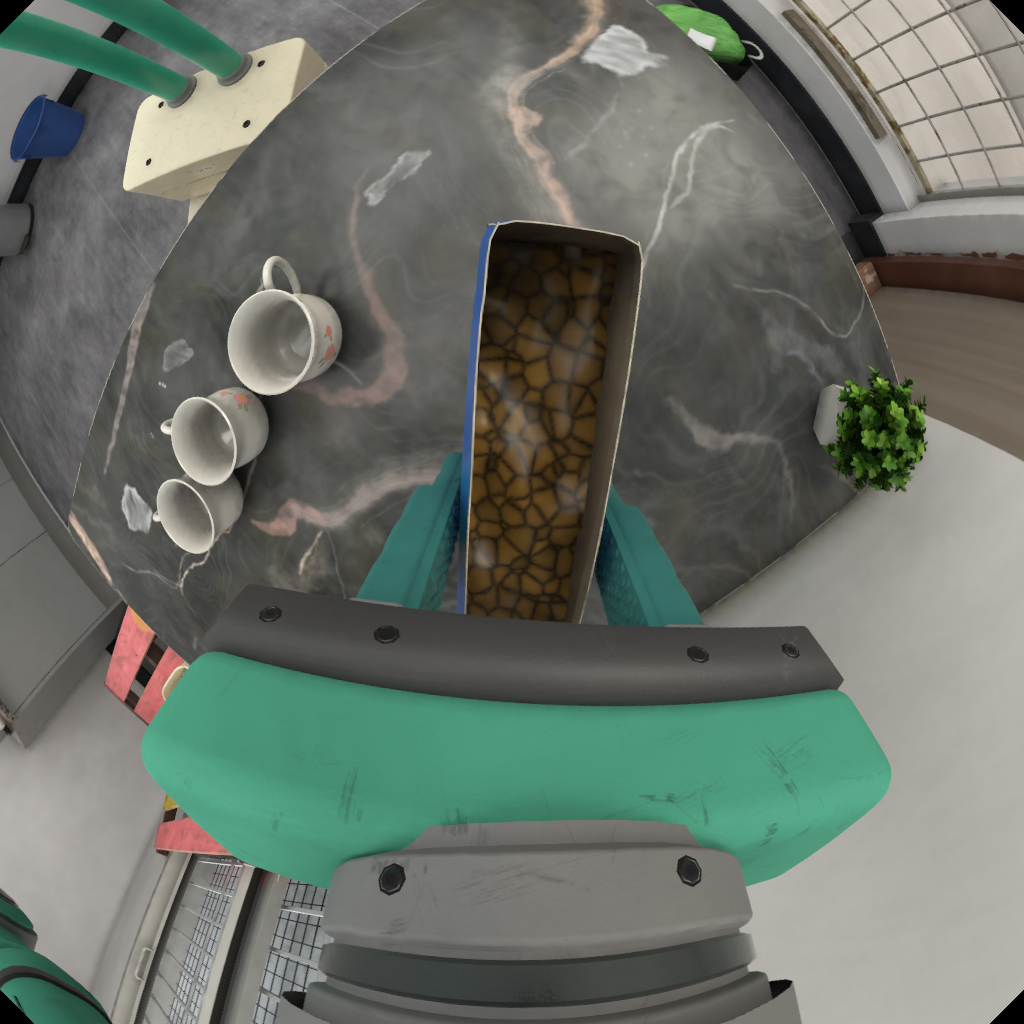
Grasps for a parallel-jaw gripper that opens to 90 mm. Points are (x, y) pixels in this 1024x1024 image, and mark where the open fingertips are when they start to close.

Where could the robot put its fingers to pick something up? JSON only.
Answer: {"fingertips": [[284, 398], [313, 279]]}

